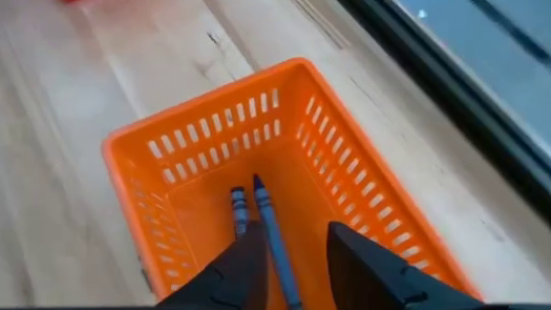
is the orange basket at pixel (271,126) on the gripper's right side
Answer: No.
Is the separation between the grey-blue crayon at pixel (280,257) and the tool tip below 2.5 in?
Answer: No.
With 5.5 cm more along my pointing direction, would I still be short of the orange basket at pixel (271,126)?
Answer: Yes.
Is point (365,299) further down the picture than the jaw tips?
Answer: Yes.
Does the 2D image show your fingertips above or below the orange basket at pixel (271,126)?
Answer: Below.
